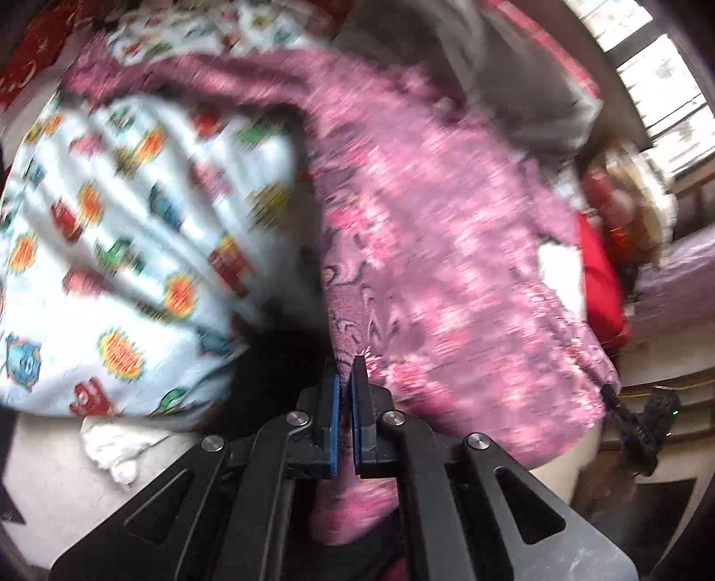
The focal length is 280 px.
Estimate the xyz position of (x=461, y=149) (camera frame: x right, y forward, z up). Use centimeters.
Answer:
(19.4, 40.1, 25.3)

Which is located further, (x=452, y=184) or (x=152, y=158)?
(x=452, y=184)

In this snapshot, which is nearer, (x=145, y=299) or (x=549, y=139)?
(x=145, y=299)

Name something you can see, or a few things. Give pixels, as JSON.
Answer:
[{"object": "white cartoon-print sheet", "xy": [111, 233]}, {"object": "purple-pink floral garment", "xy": [438, 250]}, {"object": "white cloth", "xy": [116, 452]}]

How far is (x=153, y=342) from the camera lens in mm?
201

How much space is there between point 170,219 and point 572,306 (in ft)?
2.36

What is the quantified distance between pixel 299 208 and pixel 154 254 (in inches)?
6.03

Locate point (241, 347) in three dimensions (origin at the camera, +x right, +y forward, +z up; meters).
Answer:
(-0.120, 0.287, -0.058)

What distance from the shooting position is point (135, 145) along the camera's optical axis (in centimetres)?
19.2

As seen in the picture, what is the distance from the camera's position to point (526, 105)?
1.366ft

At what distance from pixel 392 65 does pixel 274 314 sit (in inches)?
17.69

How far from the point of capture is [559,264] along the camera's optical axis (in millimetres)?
467

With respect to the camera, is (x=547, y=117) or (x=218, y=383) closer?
(x=218, y=383)

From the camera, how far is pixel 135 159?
19.4 cm

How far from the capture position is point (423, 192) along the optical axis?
33.1cm

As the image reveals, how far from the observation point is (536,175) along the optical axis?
1.672ft

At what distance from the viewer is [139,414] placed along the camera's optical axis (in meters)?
0.18

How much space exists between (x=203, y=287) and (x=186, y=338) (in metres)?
0.05
